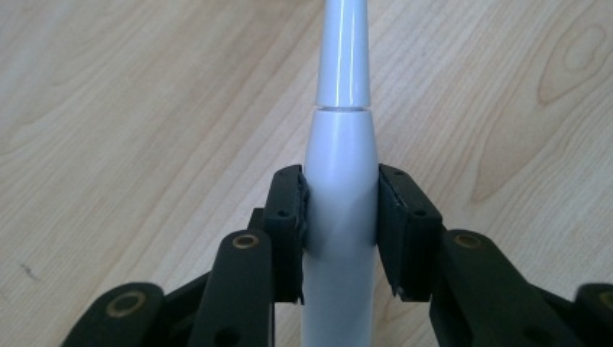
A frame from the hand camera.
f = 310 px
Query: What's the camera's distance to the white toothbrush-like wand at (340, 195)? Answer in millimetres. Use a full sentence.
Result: From where the picture was taken, the white toothbrush-like wand at (340, 195) is about 89 mm away.
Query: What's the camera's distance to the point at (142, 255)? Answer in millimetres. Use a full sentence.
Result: From where the picture was taken, the point at (142, 255) is about 173 mm away.
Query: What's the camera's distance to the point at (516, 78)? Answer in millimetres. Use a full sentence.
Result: From where the picture was taken, the point at (516, 78) is about 150 mm away.
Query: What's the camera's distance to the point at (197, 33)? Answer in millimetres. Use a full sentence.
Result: From where the picture was taken, the point at (197, 33) is about 179 mm away.
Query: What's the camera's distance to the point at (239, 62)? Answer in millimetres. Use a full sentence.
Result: From where the picture was taken, the point at (239, 62) is about 174 mm away.
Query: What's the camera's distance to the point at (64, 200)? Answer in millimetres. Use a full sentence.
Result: From where the picture was taken, the point at (64, 200) is about 184 mm away.
